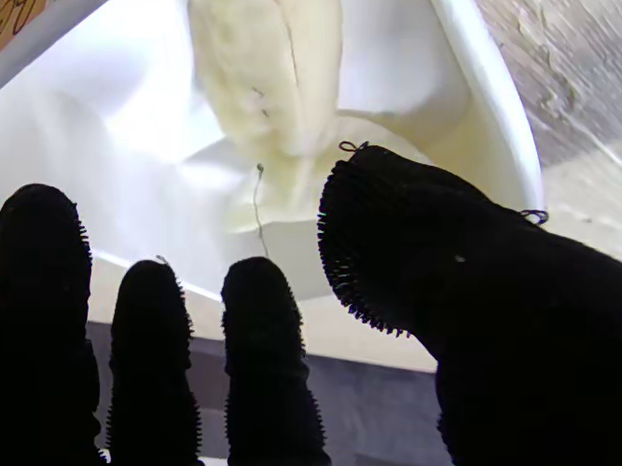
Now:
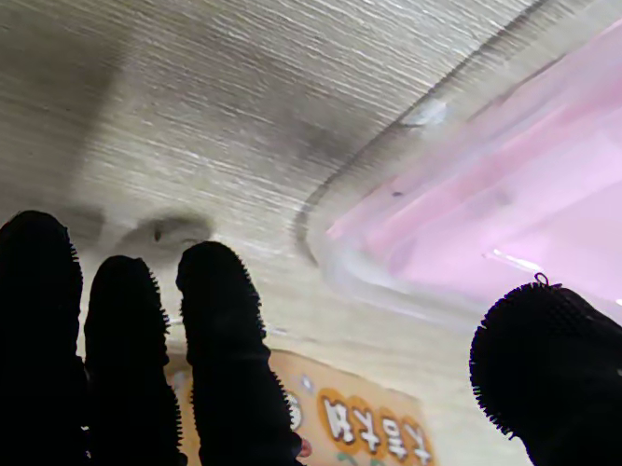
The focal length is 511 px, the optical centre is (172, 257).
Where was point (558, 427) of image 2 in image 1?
on the gripper
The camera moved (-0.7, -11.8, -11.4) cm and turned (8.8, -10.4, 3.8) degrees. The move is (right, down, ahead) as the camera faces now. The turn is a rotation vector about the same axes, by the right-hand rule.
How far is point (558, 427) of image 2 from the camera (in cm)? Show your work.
Match in image 1: it moves with the camera, so can't triangulate
Depth by eye ≈ 6.6 cm
